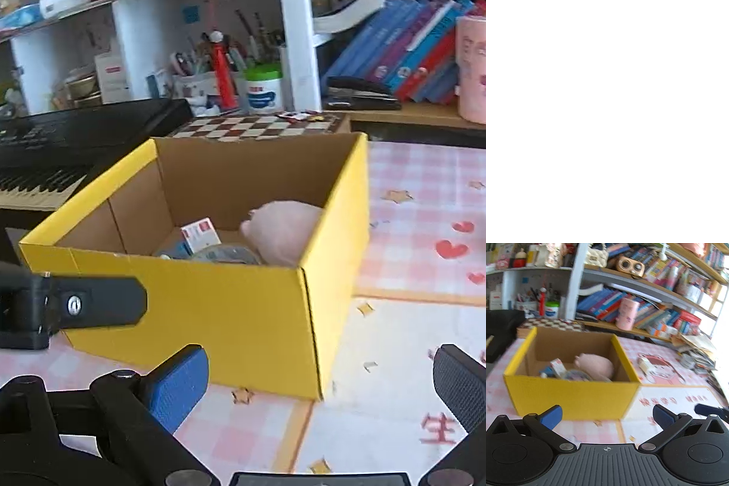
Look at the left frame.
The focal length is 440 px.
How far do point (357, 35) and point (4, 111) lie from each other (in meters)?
1.132

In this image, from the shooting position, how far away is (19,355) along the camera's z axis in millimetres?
397

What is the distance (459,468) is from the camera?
53 millimetres

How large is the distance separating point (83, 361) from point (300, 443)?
0.210 metres

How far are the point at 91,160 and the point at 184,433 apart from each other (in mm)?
581

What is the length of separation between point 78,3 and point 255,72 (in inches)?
18.98

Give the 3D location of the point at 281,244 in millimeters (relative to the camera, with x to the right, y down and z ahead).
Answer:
(31, 1, 359)

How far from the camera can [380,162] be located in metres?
0.610

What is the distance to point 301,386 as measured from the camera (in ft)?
0.967

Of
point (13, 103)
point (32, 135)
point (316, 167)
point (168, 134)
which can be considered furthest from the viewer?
point (13, 103)

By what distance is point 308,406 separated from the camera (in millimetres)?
297

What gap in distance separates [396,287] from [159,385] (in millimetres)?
322

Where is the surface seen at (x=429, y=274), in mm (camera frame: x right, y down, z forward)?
(173, 30, 389)

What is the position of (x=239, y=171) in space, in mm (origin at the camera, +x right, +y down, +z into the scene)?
(-5, -75, 465)

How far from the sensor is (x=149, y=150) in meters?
0.480

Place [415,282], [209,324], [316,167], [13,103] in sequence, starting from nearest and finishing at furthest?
[209,324]
[415,282]
[316,167]
[13,103]

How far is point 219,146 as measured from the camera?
1.504 ft

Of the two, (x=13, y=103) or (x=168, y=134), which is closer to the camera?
(x=168, y=134)

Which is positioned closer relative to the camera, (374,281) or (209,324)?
(209,324)

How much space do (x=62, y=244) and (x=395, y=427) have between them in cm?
30.4

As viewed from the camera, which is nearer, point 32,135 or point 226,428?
point 226,428

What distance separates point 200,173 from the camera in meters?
0.486

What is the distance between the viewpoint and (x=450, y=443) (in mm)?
245
